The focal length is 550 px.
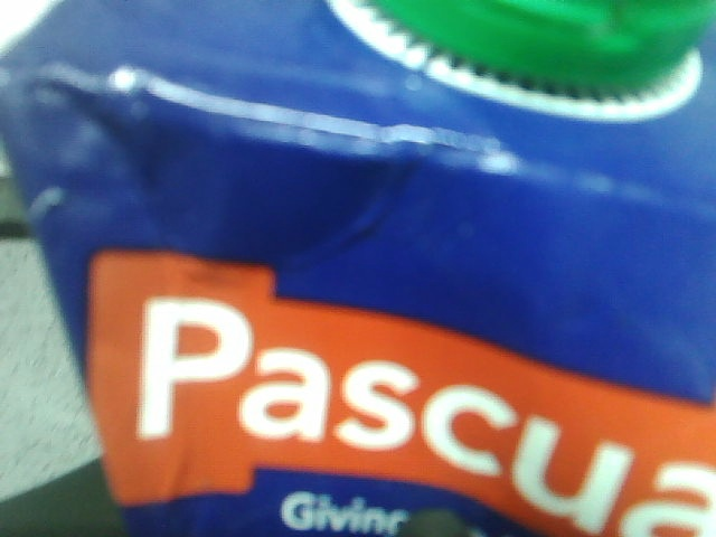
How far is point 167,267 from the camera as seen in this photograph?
0.214ft

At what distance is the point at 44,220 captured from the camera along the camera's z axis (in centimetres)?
6.2

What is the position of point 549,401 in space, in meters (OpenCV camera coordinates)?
(0.024, 0.020, 0.069)

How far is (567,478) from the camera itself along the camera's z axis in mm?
73

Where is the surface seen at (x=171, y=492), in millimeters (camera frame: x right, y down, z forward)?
(-26, 34, 76)

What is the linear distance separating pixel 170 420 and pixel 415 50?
5.9 centimetres

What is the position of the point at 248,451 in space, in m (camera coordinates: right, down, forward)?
(-0.015, 0.028, 0.074)

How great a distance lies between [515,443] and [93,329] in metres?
0.055

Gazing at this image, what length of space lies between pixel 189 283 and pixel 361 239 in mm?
22

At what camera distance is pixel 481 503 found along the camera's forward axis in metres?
0.076

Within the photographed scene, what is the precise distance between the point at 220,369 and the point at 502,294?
0.036m

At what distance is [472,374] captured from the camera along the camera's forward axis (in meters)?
0.069

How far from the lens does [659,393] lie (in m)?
0.067

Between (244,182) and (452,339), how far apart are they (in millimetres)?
31

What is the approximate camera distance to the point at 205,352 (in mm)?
69

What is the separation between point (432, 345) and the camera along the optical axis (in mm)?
68

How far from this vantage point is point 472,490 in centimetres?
7.6

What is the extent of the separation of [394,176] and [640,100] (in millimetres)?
46
